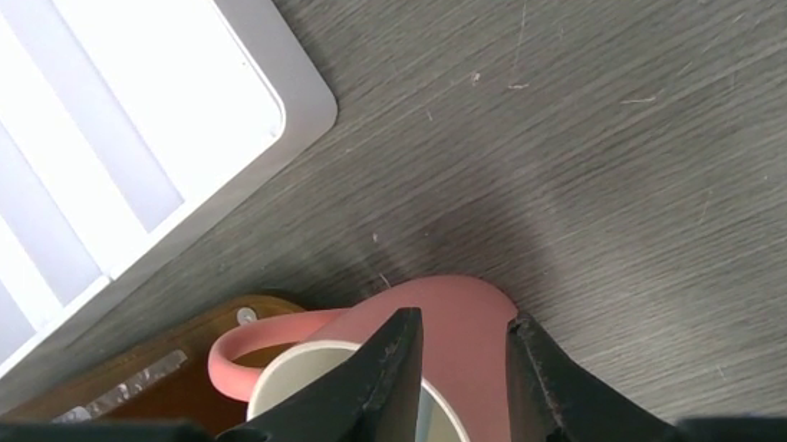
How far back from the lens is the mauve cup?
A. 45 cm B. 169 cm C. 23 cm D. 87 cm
C
